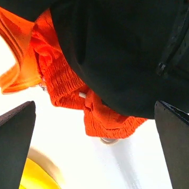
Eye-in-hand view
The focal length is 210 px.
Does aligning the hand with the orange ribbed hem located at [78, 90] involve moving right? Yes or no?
No
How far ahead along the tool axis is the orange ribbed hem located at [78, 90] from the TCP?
7.5 cm
